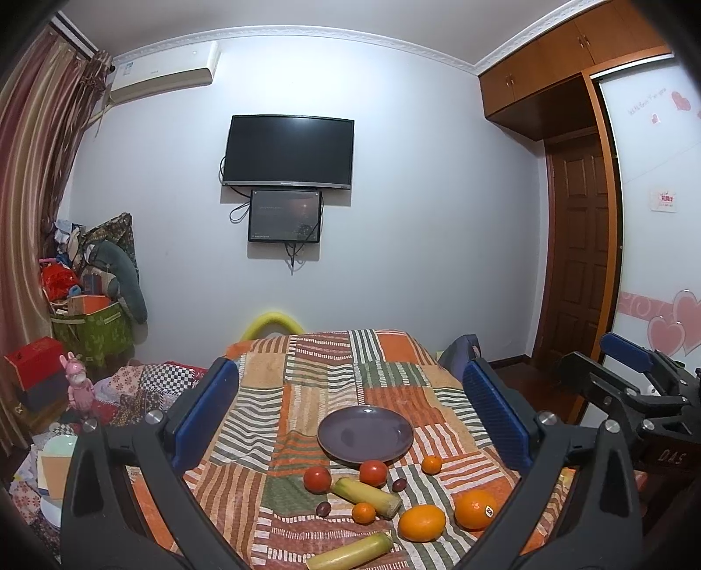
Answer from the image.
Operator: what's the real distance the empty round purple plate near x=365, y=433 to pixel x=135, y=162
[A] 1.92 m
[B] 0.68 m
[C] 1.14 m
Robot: [A] 1.92 m
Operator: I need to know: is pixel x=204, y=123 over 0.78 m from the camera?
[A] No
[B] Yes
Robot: [B] Yes
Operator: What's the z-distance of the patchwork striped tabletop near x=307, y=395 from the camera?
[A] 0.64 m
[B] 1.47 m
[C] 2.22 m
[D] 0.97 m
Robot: [A] 0.64 m
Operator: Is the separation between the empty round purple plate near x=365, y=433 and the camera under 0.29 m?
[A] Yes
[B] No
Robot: [B] No
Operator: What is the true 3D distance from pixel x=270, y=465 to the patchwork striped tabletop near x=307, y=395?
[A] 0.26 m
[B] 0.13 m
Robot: [A] 0.26 m
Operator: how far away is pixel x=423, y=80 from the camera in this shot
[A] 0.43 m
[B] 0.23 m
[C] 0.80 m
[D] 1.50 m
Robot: [D] 1.50 m
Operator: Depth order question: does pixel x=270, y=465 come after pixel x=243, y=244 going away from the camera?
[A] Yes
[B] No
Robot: [B] No
